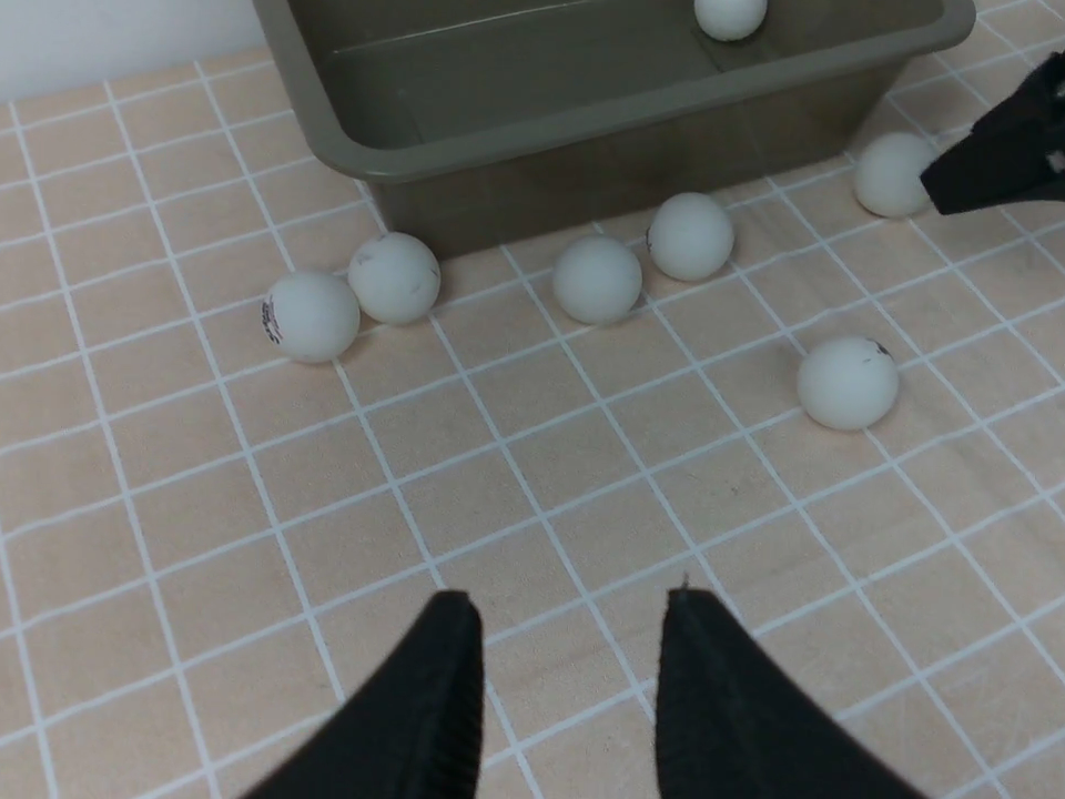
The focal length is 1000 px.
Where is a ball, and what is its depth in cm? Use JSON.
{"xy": [308, 306], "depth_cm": 41.0}
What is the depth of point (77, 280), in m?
0.459
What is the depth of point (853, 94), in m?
0.469
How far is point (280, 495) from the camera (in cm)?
39.9
